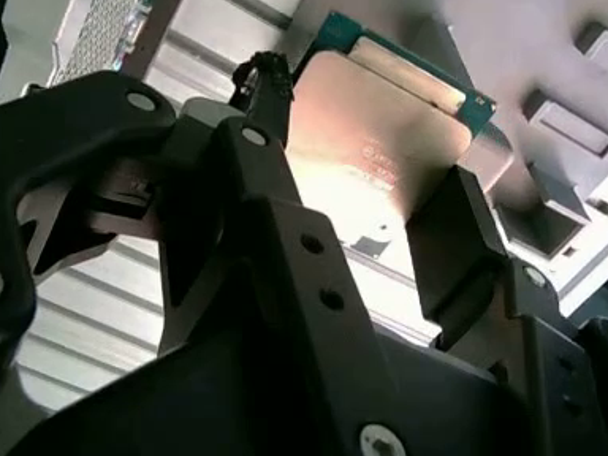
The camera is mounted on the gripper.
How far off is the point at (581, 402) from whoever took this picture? 9.0cm
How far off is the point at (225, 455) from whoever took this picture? 6.6cm
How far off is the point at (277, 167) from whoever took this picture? 10.8cm
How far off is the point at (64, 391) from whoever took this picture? 53.1cm
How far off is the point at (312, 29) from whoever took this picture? 34.3cm
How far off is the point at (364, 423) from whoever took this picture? 6.8cm
